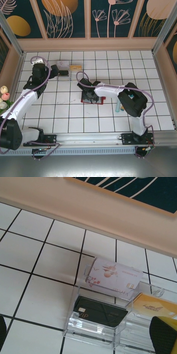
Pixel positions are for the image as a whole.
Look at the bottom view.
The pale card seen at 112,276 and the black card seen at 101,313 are 67 millimetres apart.
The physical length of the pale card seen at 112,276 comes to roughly 88 millimetres.
